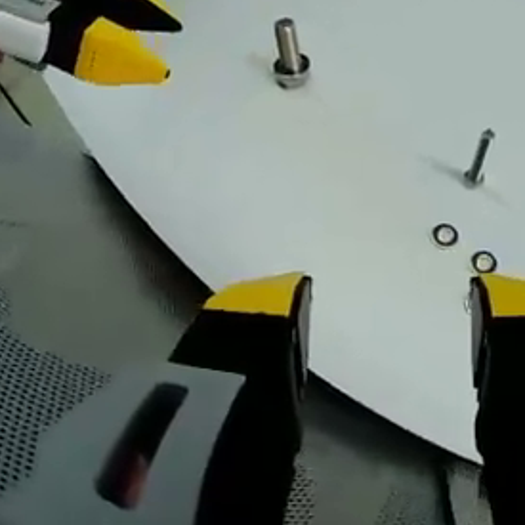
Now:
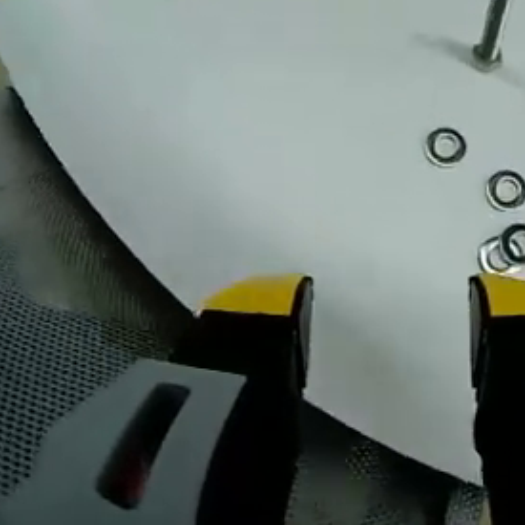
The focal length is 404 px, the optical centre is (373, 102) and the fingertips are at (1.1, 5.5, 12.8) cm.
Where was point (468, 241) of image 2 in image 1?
[456, 295]
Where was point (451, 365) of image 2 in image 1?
[446, 373]
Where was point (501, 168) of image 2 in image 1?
[480, 250]
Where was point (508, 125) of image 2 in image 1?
[486, 224]
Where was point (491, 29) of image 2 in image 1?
[477, 162]
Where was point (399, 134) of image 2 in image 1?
[409, 229]
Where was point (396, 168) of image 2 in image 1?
[405, 252]
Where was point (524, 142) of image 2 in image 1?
[496, 235]
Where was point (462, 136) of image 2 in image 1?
[456, 229]
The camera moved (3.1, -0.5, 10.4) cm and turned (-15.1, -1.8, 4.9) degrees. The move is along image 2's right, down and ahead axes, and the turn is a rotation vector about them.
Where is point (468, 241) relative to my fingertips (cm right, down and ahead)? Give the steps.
Match in image 1: (456, 295)
Lens distortion: too large to triangulate
Depth by eye ≈ 16.5 cm
Right of the camera ≈ 4.1 cm
Down from the camera ≈ 6.0 cm
Offset = (right, down, depth) - fingertips = (4.1, 6.0, 16.5) - (1.1, 5.5, 12.8) = (3.0, 0.5, 3.7) cm
Is that point where the fingertips would close? no
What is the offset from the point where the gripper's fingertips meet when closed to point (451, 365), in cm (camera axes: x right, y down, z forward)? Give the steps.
Match in image 1: (446, 373)
Lens distortion: too large to triangulate
Depth by eye ≈ 14.0 cm
Right of the camera ≈ 3.3 cm
Down from the camera ≈ 10.9 cm
Offset = (right, down, depth) - fingertips = (3.3, 10.9, 14.0) - (1.1, 5.5, 12.8) = (2.2, 5.4, 1.2) cm
Is that point where the fingertips would close? no
